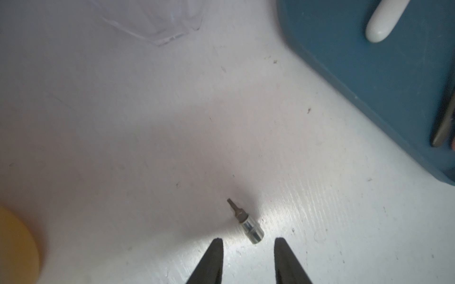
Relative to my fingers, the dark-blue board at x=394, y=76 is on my right.
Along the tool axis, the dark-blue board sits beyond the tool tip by 73 mm.
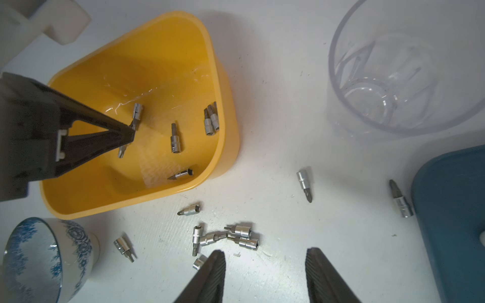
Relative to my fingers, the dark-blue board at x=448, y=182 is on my right.
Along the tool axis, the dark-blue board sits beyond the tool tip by 69 mm.
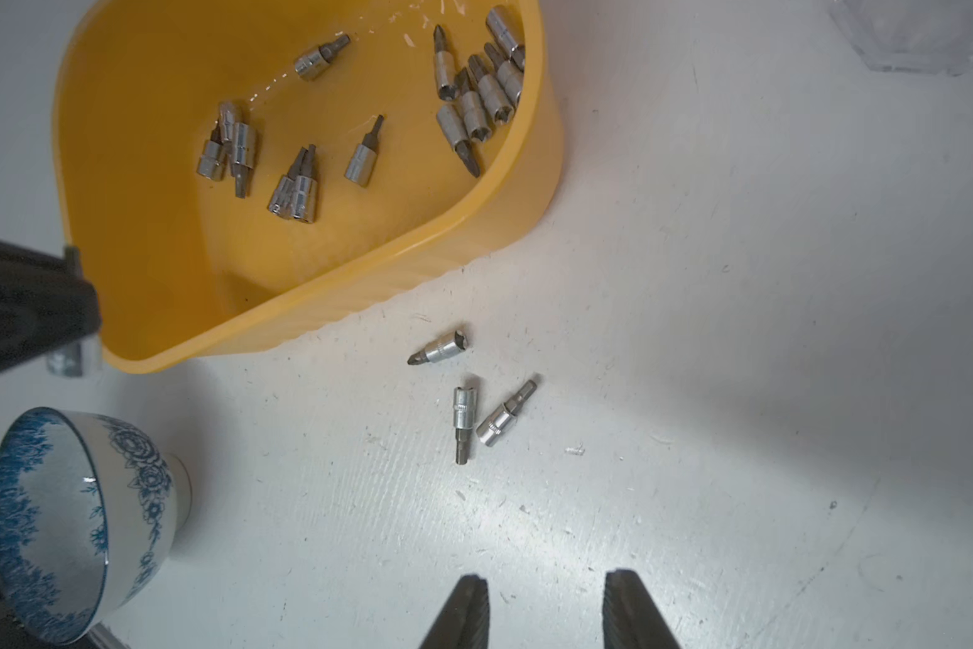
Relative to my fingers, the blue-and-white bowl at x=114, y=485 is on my left.
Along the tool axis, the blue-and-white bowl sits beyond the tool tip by 87 mm.
